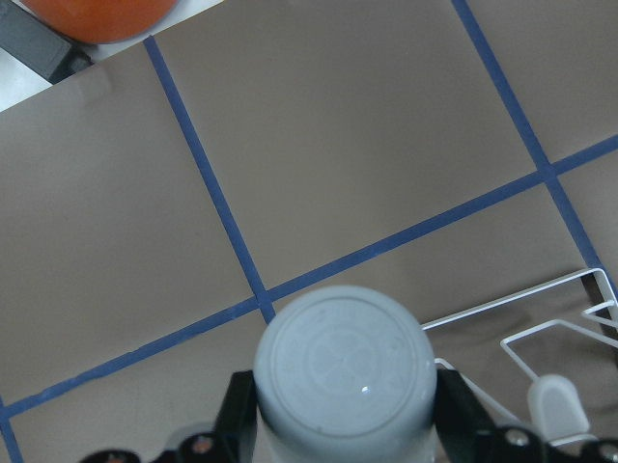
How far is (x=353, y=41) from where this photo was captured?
1.175 ft

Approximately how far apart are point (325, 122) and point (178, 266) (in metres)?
0.165

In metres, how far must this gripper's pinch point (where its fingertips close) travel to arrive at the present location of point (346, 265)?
0.189

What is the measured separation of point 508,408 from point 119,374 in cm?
29.8

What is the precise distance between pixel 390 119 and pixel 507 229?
0.399 feet

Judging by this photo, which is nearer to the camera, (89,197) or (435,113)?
(435,113)

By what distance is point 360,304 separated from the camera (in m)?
0.145

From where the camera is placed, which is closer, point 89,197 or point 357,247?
point 357,247

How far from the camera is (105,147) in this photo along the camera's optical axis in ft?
1.223

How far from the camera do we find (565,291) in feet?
1.075

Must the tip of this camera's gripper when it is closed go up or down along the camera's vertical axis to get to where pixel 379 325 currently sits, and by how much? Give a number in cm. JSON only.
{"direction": "up", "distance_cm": 2.8}

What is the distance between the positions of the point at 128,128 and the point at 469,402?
13.46 inches

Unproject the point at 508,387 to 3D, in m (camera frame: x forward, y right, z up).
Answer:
(0.327, 0.144, -0.114)

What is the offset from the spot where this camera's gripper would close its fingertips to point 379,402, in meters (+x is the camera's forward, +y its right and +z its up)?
(-0.032, 0.008, 0.009)

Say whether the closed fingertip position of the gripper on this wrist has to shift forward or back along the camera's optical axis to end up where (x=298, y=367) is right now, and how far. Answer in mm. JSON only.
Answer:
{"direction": "back", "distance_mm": 25}

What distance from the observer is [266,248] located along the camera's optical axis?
353 millimetres

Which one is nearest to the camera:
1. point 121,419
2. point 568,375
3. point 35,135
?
point 568,375

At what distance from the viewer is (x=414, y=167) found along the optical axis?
1.136 feet

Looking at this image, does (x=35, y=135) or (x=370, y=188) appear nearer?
(x=370, y=188)

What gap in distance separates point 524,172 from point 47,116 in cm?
39.0

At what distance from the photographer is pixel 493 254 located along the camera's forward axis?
335mm

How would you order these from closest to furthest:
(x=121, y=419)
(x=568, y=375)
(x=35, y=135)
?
1. (x=568, y=375)
2. (x=121, y=419)
3. (x=35, y=135)

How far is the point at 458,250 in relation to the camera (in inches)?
13.32

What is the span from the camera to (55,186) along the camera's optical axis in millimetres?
375

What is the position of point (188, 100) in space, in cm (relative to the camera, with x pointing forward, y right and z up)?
(36.8, -10.0, 10.7)

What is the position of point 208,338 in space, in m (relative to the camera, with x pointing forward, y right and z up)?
(0.353, -0.081, -0.084)

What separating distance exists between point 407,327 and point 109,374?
30.2cm
